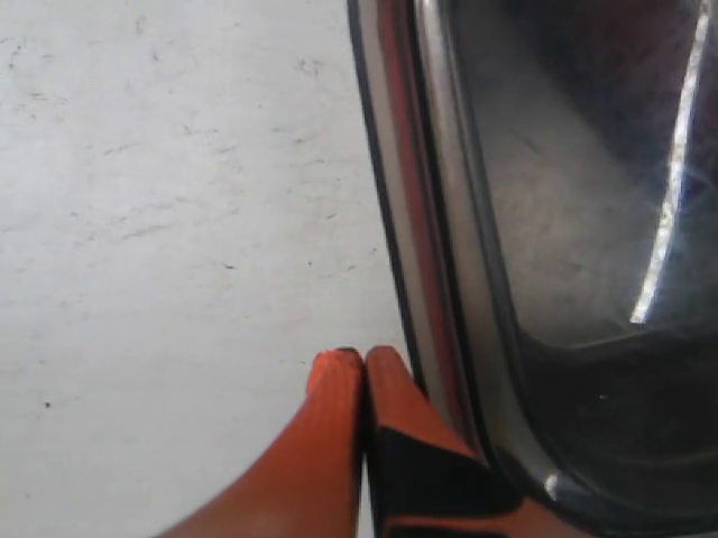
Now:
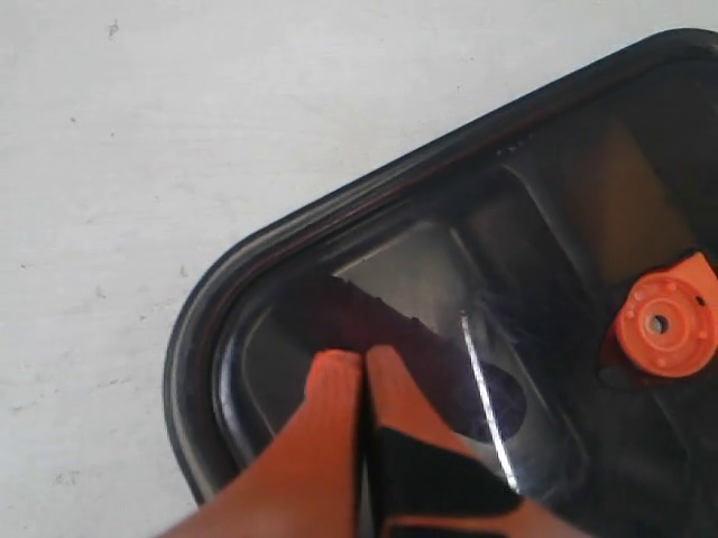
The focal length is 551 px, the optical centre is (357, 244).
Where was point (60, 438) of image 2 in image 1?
[309, 19]
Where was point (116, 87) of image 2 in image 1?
out of view
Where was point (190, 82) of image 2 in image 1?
out of view
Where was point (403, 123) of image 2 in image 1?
out of view
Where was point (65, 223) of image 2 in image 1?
out of view
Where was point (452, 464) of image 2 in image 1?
on the gripper
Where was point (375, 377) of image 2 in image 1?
on the gripper
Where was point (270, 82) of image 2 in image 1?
out of view
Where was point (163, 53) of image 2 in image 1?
out of view
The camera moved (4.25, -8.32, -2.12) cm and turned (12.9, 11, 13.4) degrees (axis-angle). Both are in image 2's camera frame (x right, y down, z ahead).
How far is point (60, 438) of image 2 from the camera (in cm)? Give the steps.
Same point in image 1: (309, 19)
Lens distortion: small
Corrected for the turn = (309, 19) rotated by (-12.9, -11, -13.4) degrees = (170, 175)
Shift in y = 175 − 438 = -263 px
Pixels from centre = 175 − 244 = -69 px
Depth = (focal length × move down − pixels from centre × move ahead) / shift = (551 × (-8.32) − (-69) × (-2.12)) / (-263) = (-4584.32 − 146.28) / (-263) = -4730.6 / (-263) = 18.0 cm
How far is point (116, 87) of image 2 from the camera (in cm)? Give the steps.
Same point in image 1: out of view, so can't triangulate
Depth ≈ 20.5 cm
